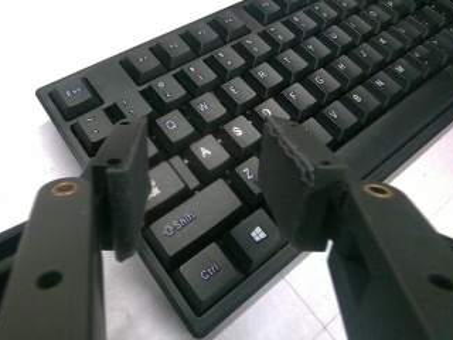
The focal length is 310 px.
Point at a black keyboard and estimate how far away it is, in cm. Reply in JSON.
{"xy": [360, 67], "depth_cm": 17.0}
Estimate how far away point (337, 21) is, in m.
0.185
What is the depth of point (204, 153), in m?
0.131
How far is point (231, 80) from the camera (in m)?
0.151
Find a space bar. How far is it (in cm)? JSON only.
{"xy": [387, 135], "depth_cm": 14.7}
